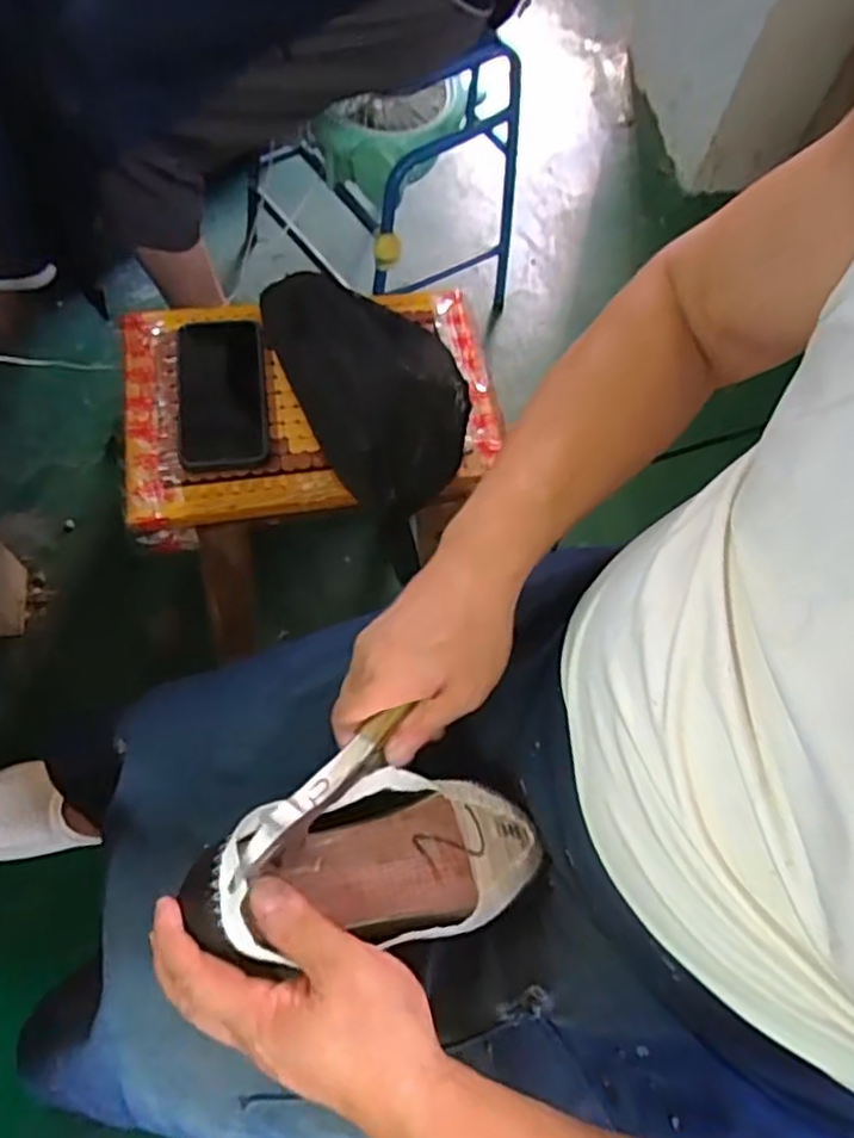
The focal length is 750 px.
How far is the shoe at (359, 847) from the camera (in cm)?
41.6
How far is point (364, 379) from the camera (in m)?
0.669
